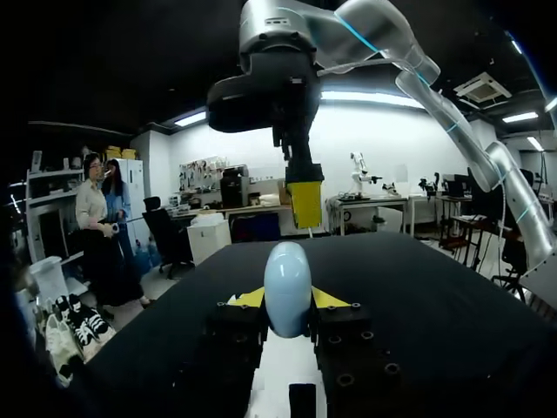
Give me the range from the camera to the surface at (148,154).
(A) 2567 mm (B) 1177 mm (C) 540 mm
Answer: (A)
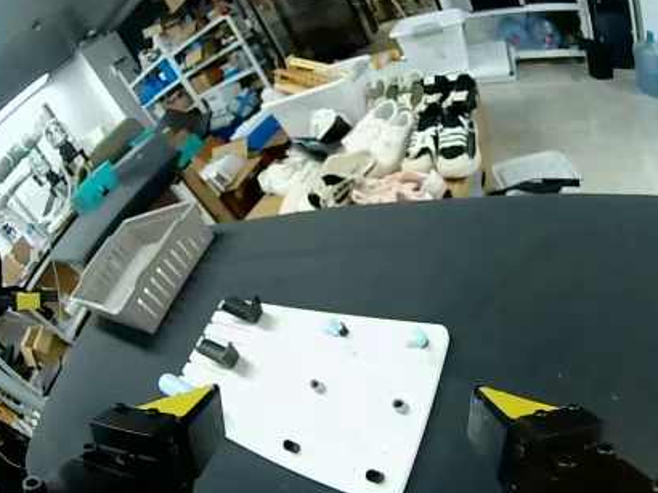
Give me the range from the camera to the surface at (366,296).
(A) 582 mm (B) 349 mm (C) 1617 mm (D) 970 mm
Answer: (B)
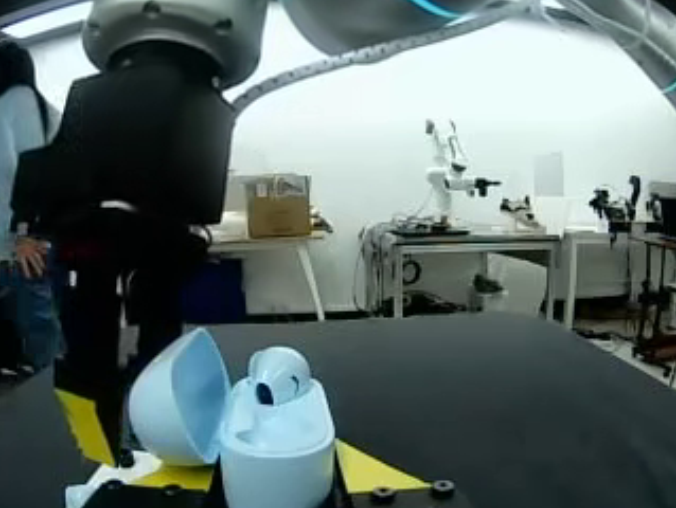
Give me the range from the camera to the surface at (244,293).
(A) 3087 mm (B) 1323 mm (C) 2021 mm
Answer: (A)
